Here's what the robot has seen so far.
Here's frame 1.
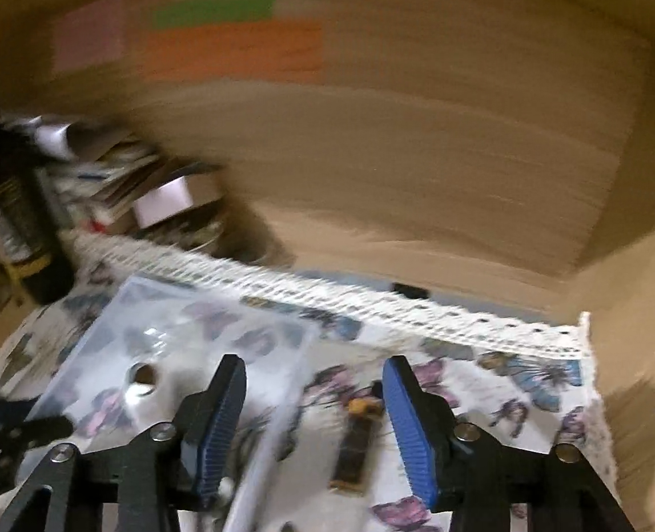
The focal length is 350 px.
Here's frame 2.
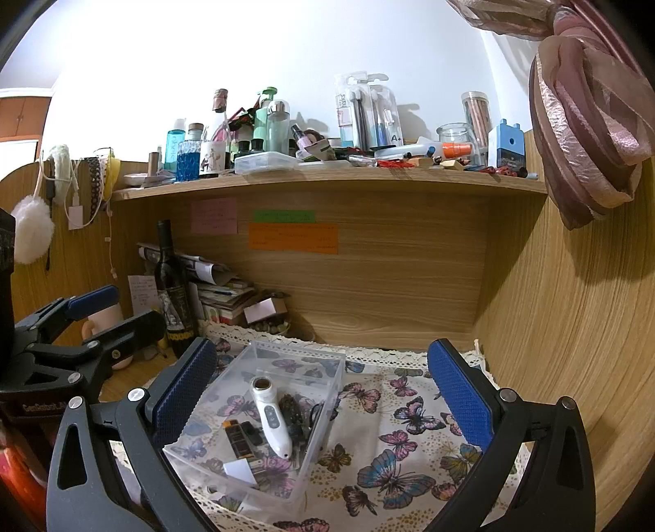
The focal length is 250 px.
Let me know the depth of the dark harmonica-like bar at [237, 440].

Looks like 10.4 inches.

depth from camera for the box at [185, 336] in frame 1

Approximately 12.0 inches.

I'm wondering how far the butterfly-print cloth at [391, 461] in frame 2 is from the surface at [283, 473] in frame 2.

~5.3 inches

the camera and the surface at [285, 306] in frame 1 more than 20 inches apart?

No.

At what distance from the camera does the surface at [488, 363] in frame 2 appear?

It's 14.3 inches away.

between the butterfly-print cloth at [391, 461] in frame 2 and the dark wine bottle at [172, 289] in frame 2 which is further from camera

Probably the dark wine bottle.

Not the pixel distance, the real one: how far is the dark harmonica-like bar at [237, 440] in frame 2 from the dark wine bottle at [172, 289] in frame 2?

That's roughly 11.9 inches.

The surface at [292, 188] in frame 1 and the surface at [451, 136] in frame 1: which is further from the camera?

That's the surface at [292, 188] in frame 1.

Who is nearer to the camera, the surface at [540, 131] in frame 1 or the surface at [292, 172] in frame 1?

Looks like the surface at [540, 131] in frame 1.

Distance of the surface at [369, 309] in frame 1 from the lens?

Estimated at 13.2 inches.

